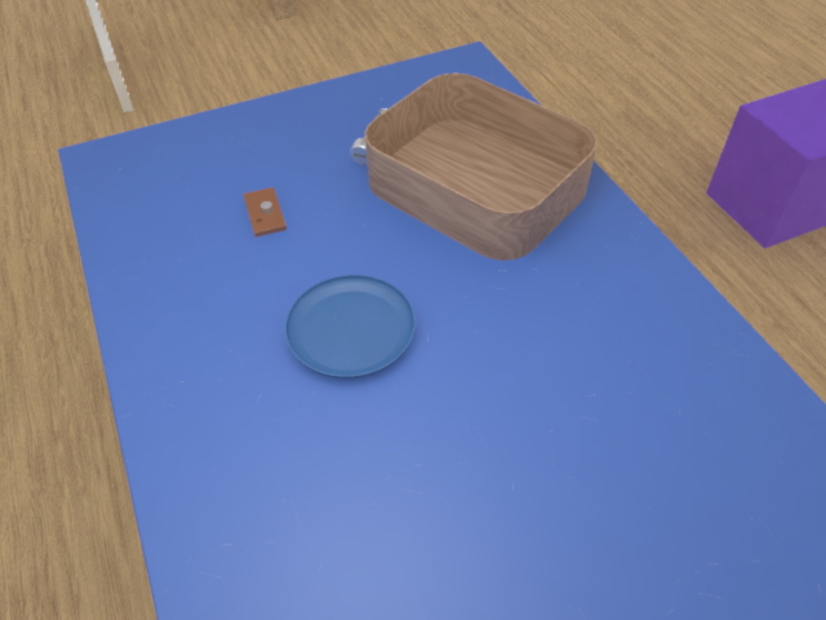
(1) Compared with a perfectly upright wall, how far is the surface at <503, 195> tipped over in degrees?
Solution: 90 deg.
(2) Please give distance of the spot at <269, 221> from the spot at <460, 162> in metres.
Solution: 0.31 m.
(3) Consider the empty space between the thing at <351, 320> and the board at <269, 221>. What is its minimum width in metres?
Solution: 0.13 m.
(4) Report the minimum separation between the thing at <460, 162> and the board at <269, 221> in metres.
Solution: 0.14 m.
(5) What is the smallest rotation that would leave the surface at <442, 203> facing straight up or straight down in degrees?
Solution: 90 deg.
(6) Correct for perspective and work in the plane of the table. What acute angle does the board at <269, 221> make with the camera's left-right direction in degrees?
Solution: 72 deg.
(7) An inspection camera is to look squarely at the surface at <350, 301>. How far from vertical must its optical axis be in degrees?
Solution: 0 deg.
